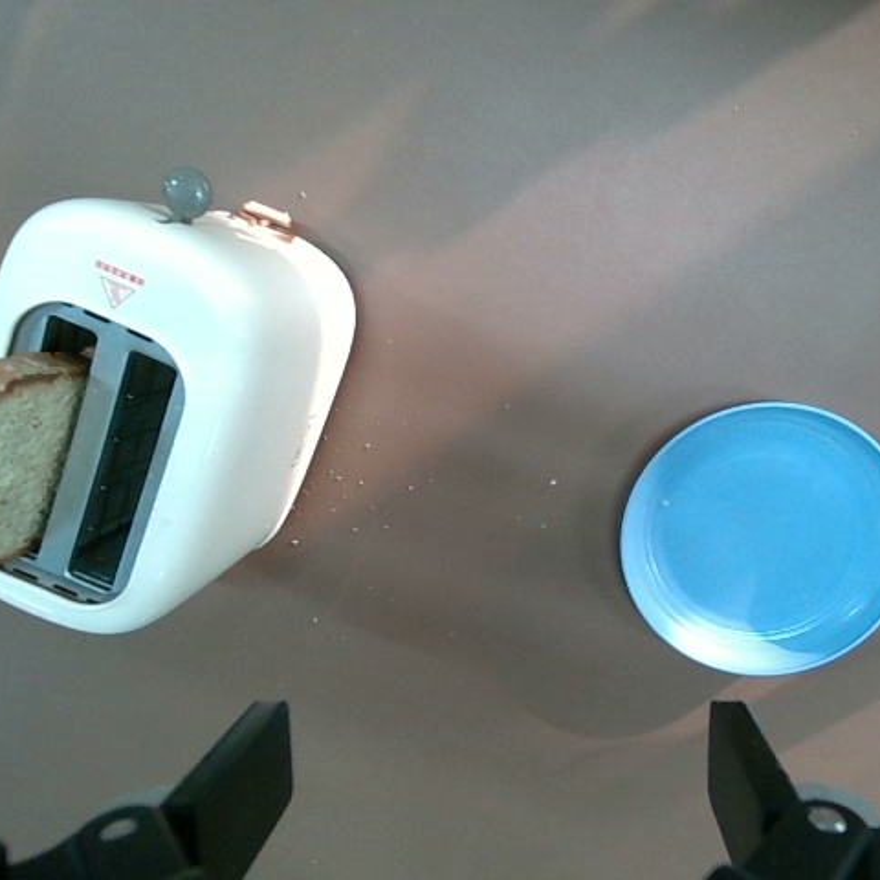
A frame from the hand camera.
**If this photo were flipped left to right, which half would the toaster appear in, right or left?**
right

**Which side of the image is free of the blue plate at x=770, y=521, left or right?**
left

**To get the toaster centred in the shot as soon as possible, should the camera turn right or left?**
left

